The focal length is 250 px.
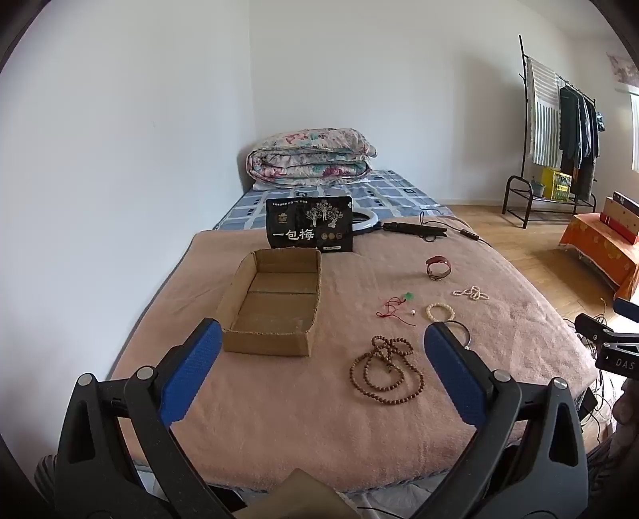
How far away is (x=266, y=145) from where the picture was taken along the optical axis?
1248 millimetres

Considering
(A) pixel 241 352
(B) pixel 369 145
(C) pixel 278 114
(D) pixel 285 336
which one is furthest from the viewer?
(C) pixel 278 114

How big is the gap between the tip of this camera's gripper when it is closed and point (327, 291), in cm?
40.3

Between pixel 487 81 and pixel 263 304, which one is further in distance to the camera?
pixel 487 81

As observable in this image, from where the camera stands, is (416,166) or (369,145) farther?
(416,166)

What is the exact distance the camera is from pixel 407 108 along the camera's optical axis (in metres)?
1.600

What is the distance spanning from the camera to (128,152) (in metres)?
0.415

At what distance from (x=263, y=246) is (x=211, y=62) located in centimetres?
89.5

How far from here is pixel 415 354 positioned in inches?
14.28

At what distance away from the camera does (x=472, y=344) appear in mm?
360

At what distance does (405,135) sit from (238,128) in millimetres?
1248

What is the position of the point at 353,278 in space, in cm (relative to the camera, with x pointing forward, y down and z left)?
(56.5, 6.1, -7.7)

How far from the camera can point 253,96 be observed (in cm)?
152.2

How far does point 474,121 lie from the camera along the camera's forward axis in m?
1.606

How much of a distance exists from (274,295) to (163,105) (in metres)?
0.636

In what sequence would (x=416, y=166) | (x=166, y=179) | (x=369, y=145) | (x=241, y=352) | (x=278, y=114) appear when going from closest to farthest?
(x=241, y=352)
(x=166, y=179)
(x=369, y=145)
(x=278, y=114)
(x=416, y=166)

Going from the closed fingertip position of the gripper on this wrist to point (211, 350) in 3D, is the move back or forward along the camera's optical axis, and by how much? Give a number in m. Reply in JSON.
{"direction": "back", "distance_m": 0.030}

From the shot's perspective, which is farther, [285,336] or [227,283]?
[227,283]

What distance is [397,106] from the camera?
1.592 metres

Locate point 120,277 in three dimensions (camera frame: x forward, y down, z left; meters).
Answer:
(0.409, 0.057, 0.441)

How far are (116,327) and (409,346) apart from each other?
1.925ft

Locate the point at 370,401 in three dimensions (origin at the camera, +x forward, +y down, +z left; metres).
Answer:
(0.298, 0.213, -0.071)

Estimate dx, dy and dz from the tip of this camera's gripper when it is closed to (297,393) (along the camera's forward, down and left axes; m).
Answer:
(0.189, 0.173, 0.033)

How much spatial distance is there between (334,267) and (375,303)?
16.2 centimetres

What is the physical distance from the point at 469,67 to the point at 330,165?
5.353ft

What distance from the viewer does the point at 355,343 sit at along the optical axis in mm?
397

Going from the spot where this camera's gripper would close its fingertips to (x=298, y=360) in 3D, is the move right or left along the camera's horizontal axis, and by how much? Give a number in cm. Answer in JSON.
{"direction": "left", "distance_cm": 3.5}
